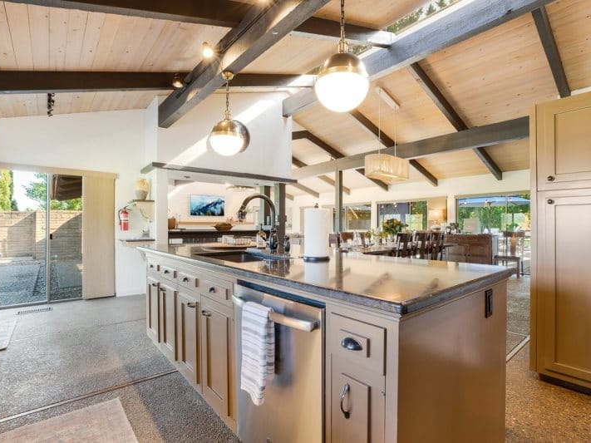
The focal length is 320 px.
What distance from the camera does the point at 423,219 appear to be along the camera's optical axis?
9626 millimetres

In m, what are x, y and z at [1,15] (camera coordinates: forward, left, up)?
(2.32, 2.12, 1.48)

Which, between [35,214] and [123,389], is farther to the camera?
[35,214]

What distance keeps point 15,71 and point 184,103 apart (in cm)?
164

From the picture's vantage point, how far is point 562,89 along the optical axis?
4525 millimetres

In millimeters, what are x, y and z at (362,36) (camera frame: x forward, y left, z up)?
(3850, -818, 2238)

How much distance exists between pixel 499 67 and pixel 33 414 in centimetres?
642

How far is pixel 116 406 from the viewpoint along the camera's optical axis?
2094 mm

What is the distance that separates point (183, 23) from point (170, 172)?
2.48m

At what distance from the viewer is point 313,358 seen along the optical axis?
1192 mm

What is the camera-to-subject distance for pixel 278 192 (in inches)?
245

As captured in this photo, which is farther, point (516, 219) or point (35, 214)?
point (516, 219)

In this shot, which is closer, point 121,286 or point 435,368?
point 435,368

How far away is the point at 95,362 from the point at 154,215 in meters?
2.64

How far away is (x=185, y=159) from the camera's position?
16.7 ft

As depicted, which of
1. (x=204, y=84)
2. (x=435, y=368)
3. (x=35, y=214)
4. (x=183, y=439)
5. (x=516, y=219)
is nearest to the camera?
(x=435, y=368)

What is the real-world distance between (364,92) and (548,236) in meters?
1.65

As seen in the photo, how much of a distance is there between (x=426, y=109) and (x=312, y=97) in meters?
2.34

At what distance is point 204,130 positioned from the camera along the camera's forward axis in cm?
531

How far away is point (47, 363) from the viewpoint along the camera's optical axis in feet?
8.99

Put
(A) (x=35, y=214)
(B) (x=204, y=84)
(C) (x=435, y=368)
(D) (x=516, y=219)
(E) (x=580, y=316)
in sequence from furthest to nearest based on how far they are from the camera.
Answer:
1. (D) (x=516, y=219)
2. (A) (x=35, y=214)
3. (B) (x=204, y=84)
4. (E) (x=580, y=316)
5. (C) (x=435, y=368)

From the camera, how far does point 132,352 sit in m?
2.93

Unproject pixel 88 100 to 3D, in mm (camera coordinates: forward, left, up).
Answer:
(4437, 2862, 1679)
